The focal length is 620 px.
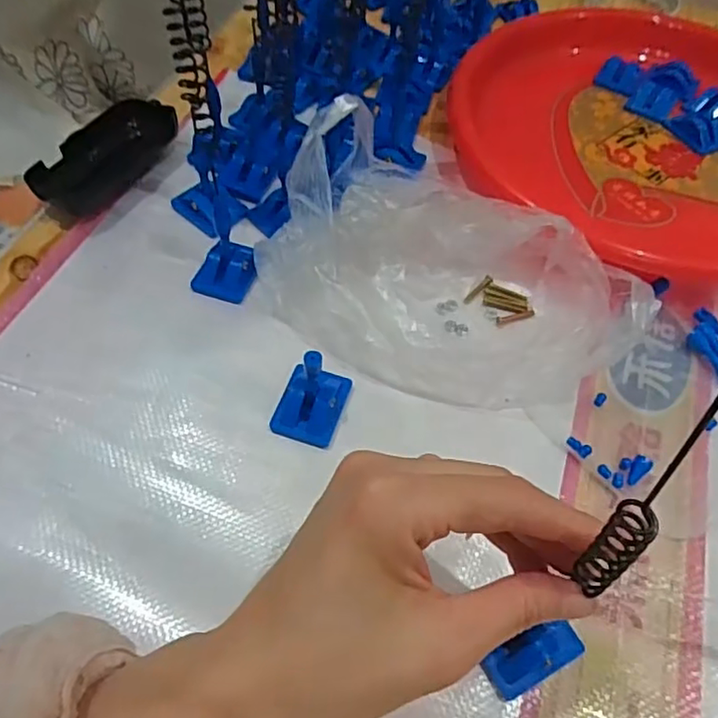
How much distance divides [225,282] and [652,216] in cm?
30.4

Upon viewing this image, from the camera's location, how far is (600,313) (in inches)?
14.40

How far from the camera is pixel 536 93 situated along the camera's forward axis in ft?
1.647

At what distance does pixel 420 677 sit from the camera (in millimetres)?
187

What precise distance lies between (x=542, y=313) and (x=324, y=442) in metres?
0.164

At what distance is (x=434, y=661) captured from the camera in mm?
189

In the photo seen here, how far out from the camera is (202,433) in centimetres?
33.2

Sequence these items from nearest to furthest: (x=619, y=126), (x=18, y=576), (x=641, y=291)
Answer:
(x=18, y=576) → (x=641, y=291) → (x=619, y=126)

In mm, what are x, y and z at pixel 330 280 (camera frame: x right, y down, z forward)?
(-16, -44, 344)

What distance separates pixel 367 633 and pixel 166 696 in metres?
0.067

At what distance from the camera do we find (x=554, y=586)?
0.210 meters

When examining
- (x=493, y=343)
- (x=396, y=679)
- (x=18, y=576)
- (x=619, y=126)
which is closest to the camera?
(x=396, y=679)

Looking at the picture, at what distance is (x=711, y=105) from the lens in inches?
20.05

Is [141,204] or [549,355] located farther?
[141,204]

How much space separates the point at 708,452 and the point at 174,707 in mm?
296

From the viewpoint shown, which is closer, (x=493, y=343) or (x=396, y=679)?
(x=396, y=679)

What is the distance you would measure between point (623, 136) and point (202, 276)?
34.9cm

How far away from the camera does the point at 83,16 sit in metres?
0.961

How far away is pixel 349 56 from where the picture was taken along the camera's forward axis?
0.521m

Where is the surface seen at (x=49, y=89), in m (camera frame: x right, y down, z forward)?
(-0.499, -0.434, 0.996)

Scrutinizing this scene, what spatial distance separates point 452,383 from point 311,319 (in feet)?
0.295

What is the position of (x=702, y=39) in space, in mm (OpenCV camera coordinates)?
(299, -278, 538)
